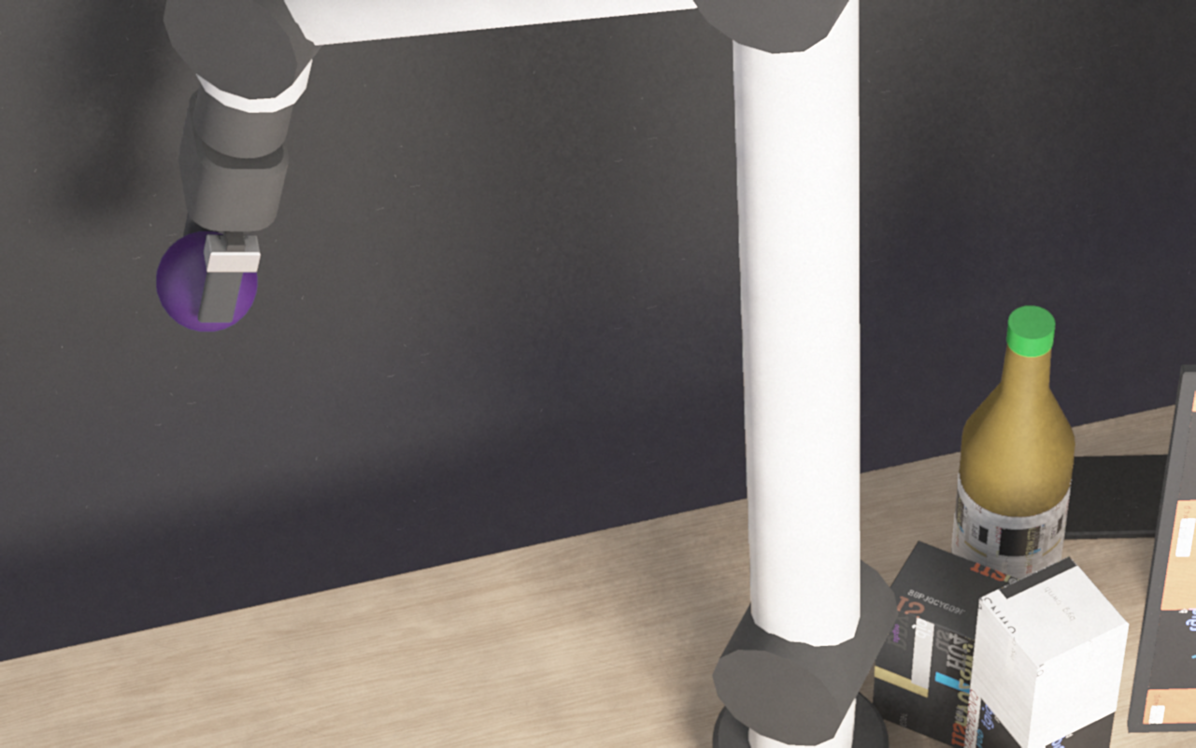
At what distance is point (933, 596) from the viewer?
266.4 cm

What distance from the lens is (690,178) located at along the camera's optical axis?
9.414 feet

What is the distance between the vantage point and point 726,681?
102.32 inches

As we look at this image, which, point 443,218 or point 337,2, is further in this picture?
point 443,218

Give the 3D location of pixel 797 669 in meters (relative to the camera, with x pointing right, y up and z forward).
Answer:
(0.128, -0.190, 2.557)

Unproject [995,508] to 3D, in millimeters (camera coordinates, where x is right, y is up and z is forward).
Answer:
(267, -90, 2673)

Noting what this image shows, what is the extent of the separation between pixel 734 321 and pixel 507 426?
190 mm

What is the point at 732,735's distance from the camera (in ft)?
8.85

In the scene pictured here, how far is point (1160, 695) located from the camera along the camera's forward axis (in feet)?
8.46

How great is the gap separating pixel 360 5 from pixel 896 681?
2.164 feet

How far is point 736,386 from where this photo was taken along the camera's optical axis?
120.08 inches

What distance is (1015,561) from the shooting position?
8.886ft

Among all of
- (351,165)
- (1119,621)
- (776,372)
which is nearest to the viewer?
(776,372)

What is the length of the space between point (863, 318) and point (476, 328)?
0.31 m

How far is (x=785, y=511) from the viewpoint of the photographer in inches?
97.43

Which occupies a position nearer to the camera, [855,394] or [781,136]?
[781,136]

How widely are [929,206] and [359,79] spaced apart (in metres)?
0.49
